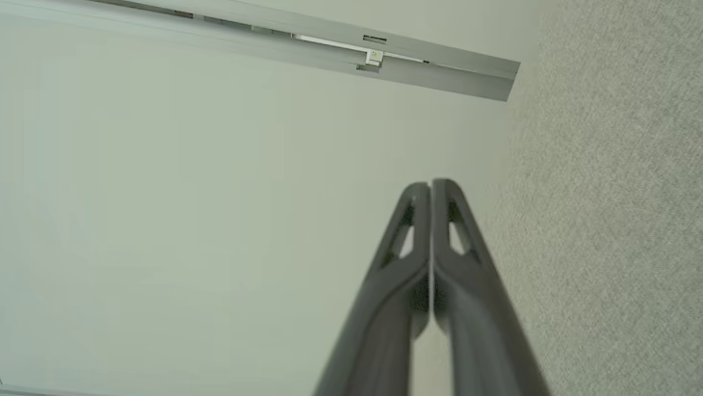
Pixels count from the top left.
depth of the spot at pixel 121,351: 121.2 cm
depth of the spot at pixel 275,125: 82.2 cm
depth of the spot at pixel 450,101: 77.8 cm
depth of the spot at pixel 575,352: 24.7 cm
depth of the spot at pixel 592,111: 25.6 cm
